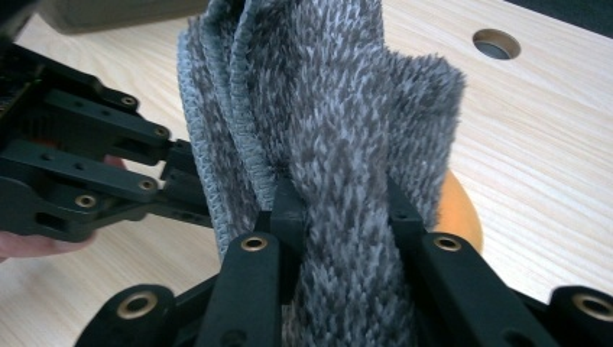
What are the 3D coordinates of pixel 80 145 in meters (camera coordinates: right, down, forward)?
(-0.104, -0.013, 0.144)

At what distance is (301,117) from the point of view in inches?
3.38

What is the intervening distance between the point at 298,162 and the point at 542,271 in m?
0.22

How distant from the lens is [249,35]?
0.315ft

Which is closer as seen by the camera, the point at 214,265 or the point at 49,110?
the point at 49,110

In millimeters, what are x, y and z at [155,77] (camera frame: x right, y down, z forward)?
(-141, -90, 292)

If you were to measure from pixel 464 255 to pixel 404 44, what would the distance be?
1.014 ft

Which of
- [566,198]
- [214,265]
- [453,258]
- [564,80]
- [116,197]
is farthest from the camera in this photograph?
[564,80]

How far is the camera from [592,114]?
0.29 m

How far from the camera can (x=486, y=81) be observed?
303mm

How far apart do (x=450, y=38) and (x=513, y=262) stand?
23.8 cm

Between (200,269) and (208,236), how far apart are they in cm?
2.3

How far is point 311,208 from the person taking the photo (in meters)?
0.08

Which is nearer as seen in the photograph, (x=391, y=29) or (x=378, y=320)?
(x=378, y=320)

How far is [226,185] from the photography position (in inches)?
4.18

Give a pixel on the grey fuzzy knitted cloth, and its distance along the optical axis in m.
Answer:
(326, 109), 0.082 m

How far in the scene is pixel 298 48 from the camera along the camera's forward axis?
91mm

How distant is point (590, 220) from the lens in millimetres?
233
